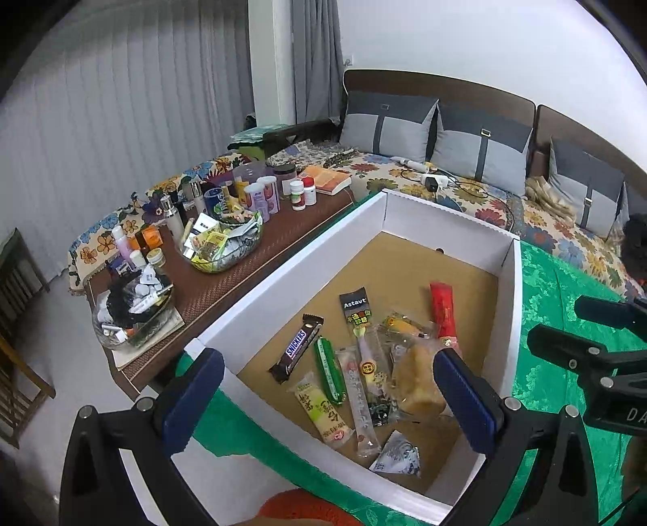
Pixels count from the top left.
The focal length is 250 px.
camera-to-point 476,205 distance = 86.8 centimeters
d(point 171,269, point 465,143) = 144.2 centimeters
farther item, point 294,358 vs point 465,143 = point 465,143
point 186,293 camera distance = 54.7 centimeters
